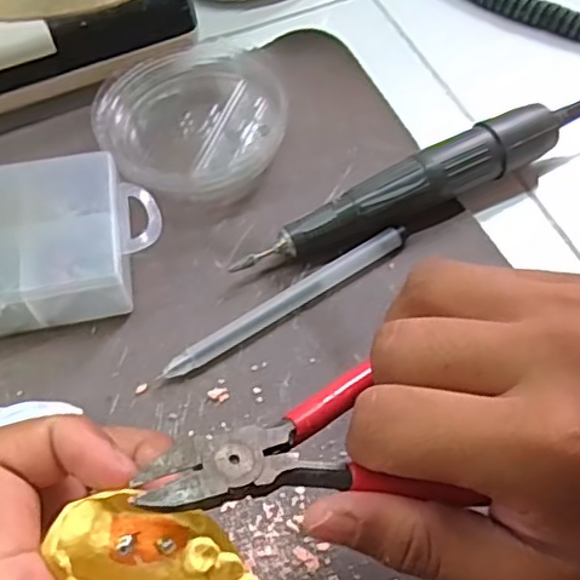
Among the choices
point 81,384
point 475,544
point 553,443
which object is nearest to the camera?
point 553,443

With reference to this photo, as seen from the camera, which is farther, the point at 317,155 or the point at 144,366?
the point at 317,155

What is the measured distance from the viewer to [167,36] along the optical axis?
1.188 feet

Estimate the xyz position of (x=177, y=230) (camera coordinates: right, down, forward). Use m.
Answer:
(-0.053, -0.028, 0.331)

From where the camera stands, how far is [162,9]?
0.351 metres

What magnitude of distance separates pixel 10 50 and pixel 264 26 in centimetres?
14.6

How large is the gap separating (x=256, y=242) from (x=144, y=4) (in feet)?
0.433

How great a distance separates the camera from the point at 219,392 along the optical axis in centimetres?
28.9

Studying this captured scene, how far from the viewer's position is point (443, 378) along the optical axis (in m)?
0.179

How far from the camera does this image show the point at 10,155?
1.212ft

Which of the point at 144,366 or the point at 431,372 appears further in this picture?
the point at 144,366

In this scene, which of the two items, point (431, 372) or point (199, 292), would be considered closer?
point (431, 372)

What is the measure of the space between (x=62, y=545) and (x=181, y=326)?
0.478ft

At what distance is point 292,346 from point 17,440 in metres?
0.141

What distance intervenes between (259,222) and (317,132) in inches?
2.50

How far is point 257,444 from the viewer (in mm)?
187

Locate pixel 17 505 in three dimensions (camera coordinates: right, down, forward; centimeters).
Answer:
(-6.7, 5.3, 17.2)

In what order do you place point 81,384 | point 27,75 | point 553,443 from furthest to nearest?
point 27,75 > point 81,384 > point 553,443

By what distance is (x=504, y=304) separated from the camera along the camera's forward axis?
0.633ft

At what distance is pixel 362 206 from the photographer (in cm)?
31.1

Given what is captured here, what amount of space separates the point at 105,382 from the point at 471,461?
0.591ft

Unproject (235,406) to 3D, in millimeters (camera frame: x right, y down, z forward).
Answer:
(-23, 48, 287)

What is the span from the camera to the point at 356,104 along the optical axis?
0.370 meters
